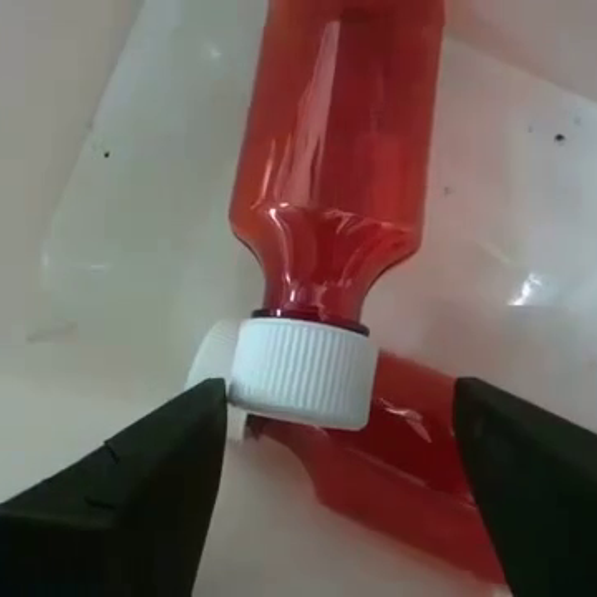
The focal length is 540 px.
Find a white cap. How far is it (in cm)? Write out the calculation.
Position in the image: (299, 365)
Endpoints: (233, 359), (371, 384)
Size in the image = sqrt((371 - 233)^2 + (384 - 359)^2) = 140 px
Physical size ≈ 2.9 cm
Depth = focal length * physical size / size in the image = 540 * 2.9 / 140 = 11.2 cm
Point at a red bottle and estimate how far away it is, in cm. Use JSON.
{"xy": [330, 150], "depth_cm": 11.2}
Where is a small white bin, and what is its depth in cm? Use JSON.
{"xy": [589, 249], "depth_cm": 14.3}
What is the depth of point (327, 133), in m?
0.112
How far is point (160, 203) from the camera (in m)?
0.161
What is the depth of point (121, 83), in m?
0.158
